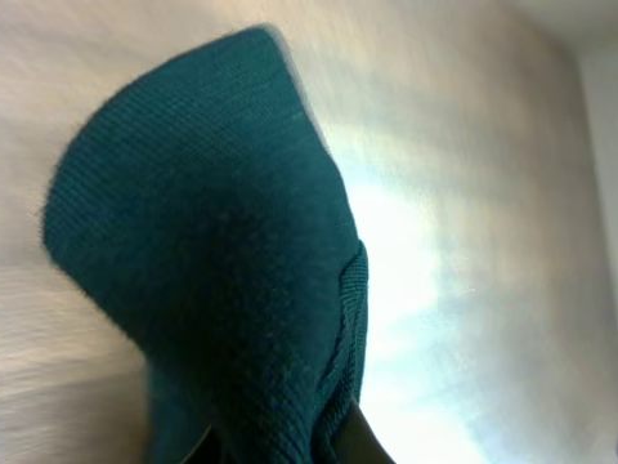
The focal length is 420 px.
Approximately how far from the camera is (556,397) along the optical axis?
532 mm

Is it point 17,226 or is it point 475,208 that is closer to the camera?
point 17,226

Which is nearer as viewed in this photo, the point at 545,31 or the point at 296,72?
the point at 296,72

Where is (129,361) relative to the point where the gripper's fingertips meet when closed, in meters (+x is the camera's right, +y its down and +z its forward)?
(-0.081, 0.028, 0.100)

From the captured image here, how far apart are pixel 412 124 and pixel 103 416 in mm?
328

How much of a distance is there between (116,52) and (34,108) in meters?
0.052

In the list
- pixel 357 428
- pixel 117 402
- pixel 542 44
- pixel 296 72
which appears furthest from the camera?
pixel 542 44

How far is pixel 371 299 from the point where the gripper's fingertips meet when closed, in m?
0.229

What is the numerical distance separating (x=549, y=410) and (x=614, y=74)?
0.595 m

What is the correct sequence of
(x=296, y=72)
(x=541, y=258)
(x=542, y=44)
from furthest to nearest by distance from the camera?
(x=542, y=44) → (x=541, y=258) → (x=296, y=72)

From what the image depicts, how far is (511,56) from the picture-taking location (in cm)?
56.9

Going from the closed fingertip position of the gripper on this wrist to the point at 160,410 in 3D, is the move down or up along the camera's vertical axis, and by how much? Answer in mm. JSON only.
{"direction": "down", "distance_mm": 54}

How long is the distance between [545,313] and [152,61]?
53.3 centimetres

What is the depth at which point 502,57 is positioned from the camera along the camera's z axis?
1.796 ft

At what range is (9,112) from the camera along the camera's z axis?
0.175 meters

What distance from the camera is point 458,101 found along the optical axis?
45.1cm

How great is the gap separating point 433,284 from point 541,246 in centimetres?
26.8

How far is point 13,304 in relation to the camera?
0.168 metres

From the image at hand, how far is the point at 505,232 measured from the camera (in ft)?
1.598

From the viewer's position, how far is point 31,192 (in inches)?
6.96

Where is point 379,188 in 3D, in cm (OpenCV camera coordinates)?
(5.6, -3.5, 34.0)

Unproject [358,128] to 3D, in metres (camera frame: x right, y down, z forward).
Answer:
(0.039, -0.082, 0.331)

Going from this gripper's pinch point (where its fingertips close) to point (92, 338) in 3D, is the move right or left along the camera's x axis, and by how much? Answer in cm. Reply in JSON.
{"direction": "left", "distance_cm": 9.5}

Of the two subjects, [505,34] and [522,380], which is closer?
[522,380]

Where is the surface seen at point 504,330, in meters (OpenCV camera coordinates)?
(0.210, 0.106, 0.455)

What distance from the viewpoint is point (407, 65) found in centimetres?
39.0

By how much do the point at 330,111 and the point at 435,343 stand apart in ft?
0.709
